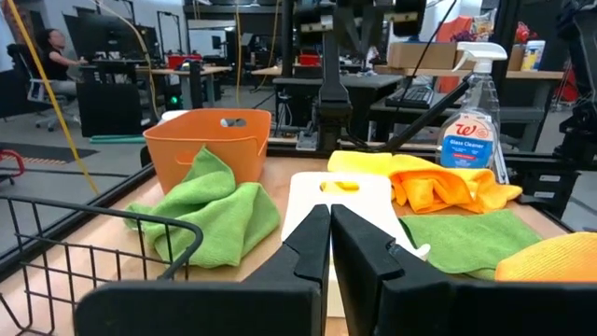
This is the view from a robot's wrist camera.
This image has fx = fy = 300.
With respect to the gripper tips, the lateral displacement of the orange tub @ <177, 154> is 20.9 cm left.
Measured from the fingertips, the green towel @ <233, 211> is 30.4 cm away.
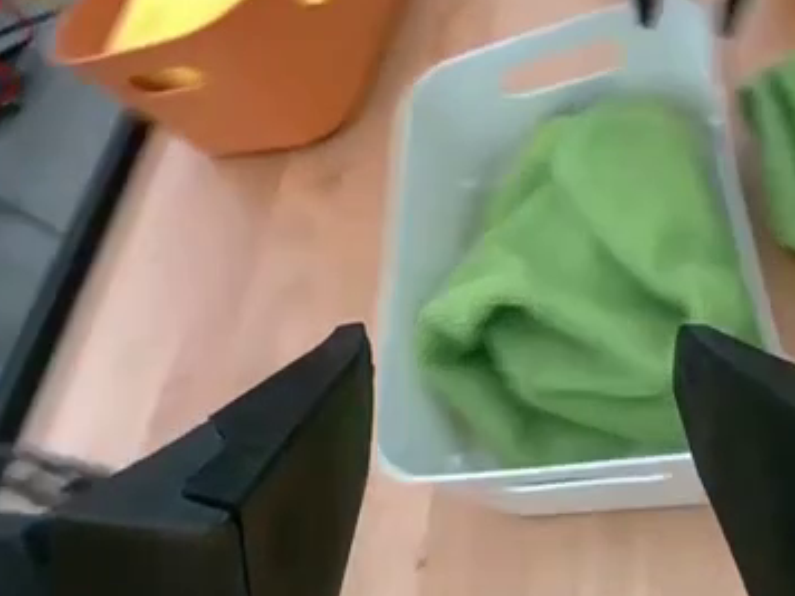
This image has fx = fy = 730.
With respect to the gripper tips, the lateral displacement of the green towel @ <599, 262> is 4.6 cm right.
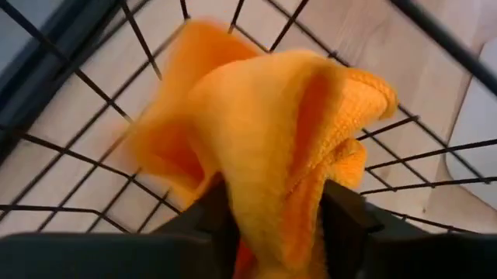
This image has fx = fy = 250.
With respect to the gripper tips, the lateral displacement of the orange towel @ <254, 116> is 0.9 cm left.
